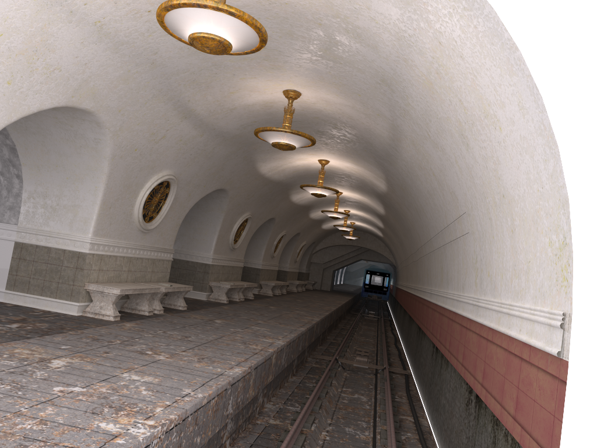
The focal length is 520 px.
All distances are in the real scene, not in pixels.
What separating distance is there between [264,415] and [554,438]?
5.52 m

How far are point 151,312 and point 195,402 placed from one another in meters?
5.28

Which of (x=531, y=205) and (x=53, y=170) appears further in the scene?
(x=53, y=170)

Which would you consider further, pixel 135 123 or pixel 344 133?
pixel 344 133

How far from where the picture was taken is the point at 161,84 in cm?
722

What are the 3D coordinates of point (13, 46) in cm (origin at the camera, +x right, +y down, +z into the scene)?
(-284, -176, 514)

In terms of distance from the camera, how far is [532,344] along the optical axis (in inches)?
135

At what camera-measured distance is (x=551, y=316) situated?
3.16 m

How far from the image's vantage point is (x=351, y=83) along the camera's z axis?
7067 mm

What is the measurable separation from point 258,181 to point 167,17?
367 inches

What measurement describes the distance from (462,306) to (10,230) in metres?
6.98

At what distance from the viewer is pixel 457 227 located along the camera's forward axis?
6891 mm

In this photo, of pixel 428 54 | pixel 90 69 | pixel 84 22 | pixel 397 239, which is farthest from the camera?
pixel 397 239

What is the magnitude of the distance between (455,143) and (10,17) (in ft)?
14.9

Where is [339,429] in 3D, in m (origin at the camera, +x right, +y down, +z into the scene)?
(0.64, 3.20, 8.06)

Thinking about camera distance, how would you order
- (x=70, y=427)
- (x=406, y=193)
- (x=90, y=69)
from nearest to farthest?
(x=70, y=427)
(x=90, y=69)
(x=406, y=193)

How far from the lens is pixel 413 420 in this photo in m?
8.78

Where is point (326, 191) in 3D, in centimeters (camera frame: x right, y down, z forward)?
(70, -80, 1278)

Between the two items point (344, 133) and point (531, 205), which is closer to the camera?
point (531, 205)

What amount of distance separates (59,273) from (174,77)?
3572 millimetres

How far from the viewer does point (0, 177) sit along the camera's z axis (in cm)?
835

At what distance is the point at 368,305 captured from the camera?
4342 centimetres

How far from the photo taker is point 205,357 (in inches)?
247
